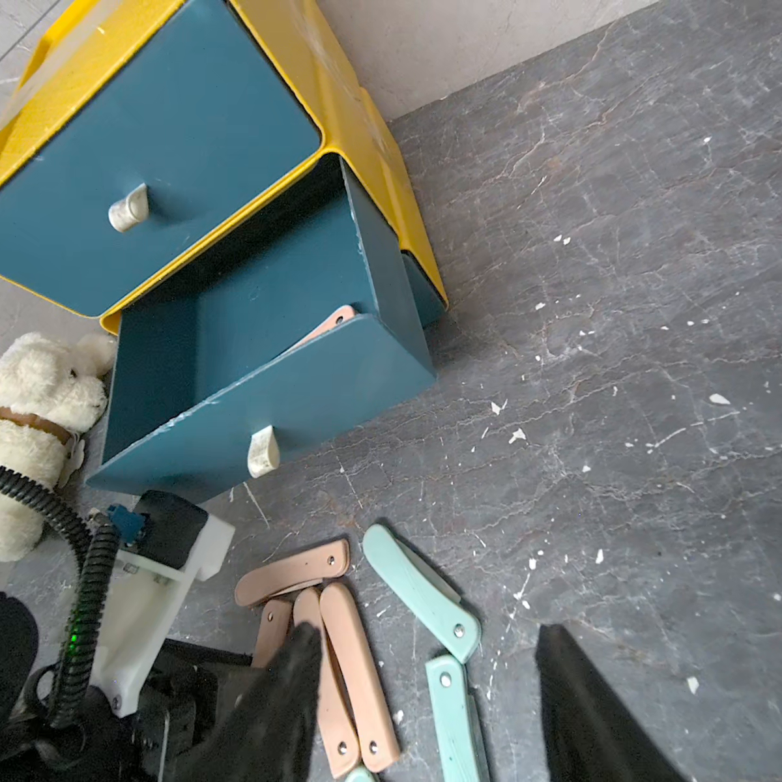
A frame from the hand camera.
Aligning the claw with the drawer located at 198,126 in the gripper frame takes 4.3 inches to the left and 3.9 inches up.
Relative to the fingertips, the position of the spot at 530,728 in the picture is lower.
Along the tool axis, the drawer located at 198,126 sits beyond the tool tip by 6.5 inches.
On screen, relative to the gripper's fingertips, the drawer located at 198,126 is higher.
